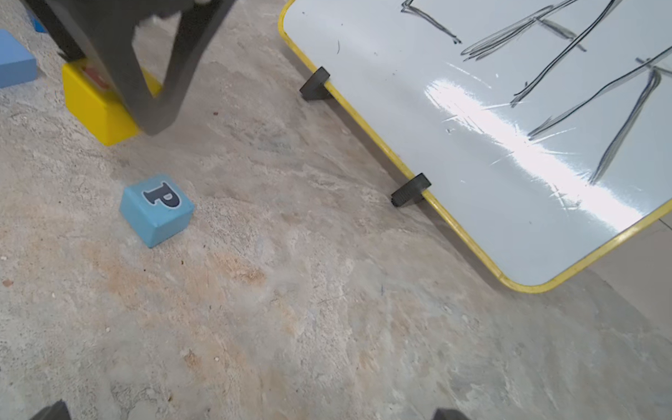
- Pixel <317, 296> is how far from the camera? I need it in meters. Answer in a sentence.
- The distance from the camera to pixel <317, 296> is 0.240 m.
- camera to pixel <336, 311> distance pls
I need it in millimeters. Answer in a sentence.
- The camera sees pixel <336, 311> at a depth of 242 mm.
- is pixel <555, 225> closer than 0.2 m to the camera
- no
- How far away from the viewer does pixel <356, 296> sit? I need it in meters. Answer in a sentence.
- Pixel <356, 296> appears at a camera distance of 0.260 m.
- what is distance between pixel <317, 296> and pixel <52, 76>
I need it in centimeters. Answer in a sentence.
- Pixel <317, 296> and pixel <52, 76> are 22.7 cm apart.
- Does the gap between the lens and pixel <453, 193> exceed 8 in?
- yes
